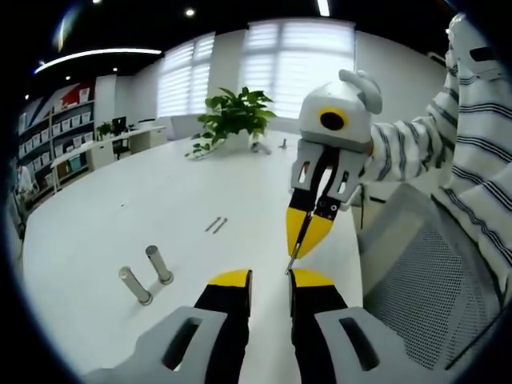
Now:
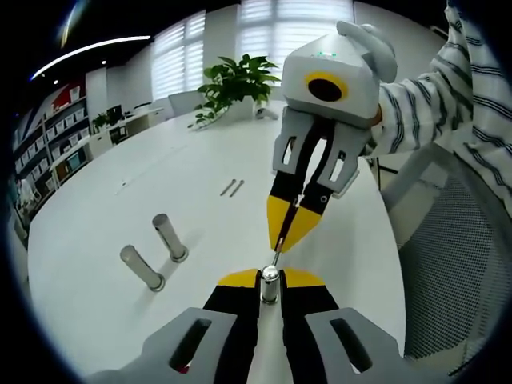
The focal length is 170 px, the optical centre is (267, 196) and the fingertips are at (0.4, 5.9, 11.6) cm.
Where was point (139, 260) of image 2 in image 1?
[133, 279]
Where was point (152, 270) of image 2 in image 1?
[143, 287]
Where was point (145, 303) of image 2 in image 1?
[134, 312]
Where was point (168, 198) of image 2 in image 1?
[160, 226]
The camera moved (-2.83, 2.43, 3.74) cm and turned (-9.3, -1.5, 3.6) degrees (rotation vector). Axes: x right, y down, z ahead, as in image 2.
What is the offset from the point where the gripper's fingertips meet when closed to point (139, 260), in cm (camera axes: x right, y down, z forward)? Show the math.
In image 1: (133, 279)
Lens distortion: too large to triangulate
Depth ≈ 12.3 cm
Right of the camera ≈ -12.5 cm
Down from the camera ≈ 6.3 cm
From the fingertips = (right, down, depth) - fingertips = (-12.5, 6.3, 12.3) - (0.4, 5.9, 11.6) = (-12.9, 0.4, 0.7) cm
Between the fingers? no
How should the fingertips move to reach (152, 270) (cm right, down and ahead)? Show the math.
In image 1: (143, 287)
Lens distortion: too large to triangulate
Depth ≈ 14.3 cm
Right of the camera ≈ -12.7 cm
Down from the camera ≈ 8.1 cm
From the fingertips = (right, down, depth) - fingertips = (-12.7, 8.1, 14.3) - (0.4, 5.9, 11.6) = (-13.1, 2.2, 2.7) cm
Between the fingers? no
